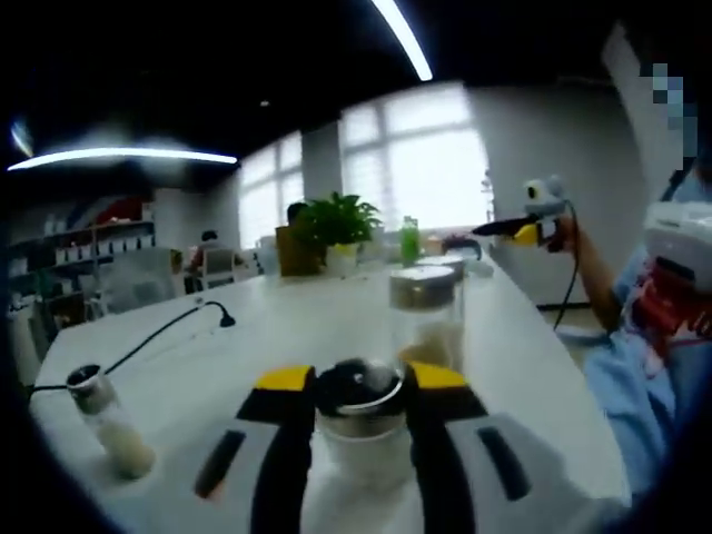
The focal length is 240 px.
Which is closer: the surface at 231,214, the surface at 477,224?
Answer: surface at 477,224
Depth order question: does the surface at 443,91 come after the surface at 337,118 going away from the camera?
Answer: nope
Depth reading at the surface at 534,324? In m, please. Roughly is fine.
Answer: 0.3
